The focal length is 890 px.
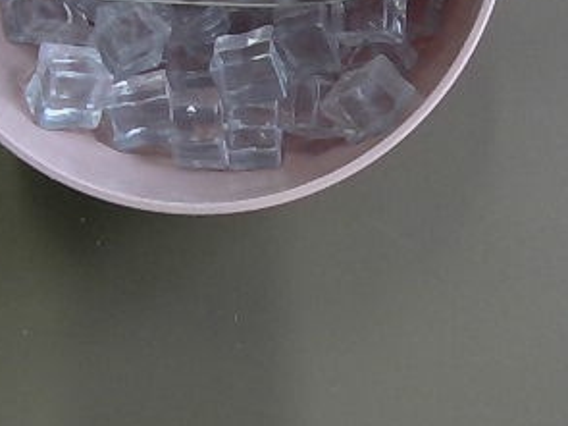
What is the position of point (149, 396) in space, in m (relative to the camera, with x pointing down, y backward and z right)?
(0.077, -0.388, -0.057)

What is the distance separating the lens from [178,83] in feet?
1.09

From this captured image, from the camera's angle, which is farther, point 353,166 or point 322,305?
point 322,305

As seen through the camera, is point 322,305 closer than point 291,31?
No

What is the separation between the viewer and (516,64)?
1.206ft

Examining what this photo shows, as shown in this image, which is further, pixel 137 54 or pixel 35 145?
pixel 137 54

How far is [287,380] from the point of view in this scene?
381mm

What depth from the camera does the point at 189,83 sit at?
0.33 meters

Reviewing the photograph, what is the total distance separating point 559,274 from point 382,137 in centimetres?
12.6

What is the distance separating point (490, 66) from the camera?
369 mm

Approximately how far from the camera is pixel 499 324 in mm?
370

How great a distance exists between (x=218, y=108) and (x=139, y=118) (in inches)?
1.15

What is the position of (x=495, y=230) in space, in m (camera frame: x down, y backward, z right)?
(0.007, -0.370, 0.089)

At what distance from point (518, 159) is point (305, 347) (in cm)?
12.1

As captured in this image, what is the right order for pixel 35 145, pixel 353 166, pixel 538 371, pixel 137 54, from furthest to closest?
pixel 538 371 > pixel 137 54 > pixel 35 145 > pixel 353 166

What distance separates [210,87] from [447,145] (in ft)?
0.35

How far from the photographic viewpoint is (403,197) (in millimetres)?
374

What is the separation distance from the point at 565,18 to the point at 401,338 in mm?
152

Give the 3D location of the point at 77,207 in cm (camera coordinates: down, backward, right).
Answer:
(-0.3, -39.1, -8.7)

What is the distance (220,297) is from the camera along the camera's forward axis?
0.38m

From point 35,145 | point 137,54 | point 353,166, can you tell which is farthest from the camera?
point 137,54

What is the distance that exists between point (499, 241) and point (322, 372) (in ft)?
0.31

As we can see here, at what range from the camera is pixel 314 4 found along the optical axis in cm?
31.5
